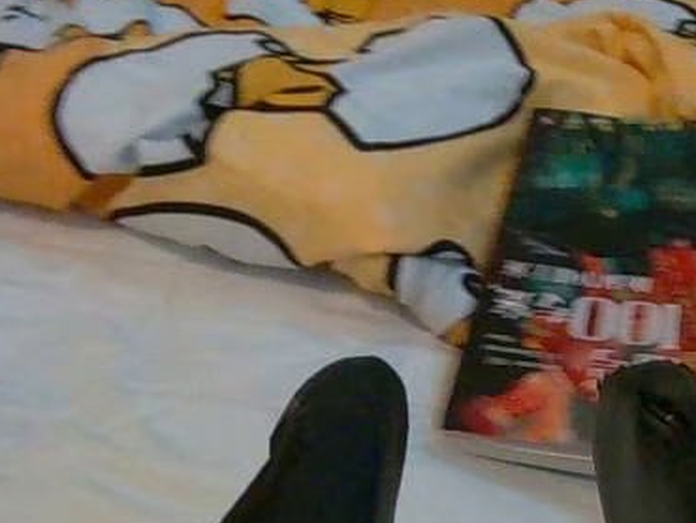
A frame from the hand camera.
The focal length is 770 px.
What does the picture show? Two dark gripper fingers reach over a white sheet, near a book with a dark and red cover and an orange patterned fabric with white shapes outlined in black.
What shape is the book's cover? rectangular
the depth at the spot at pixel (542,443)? roughly 27.8 centimetres
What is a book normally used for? reading
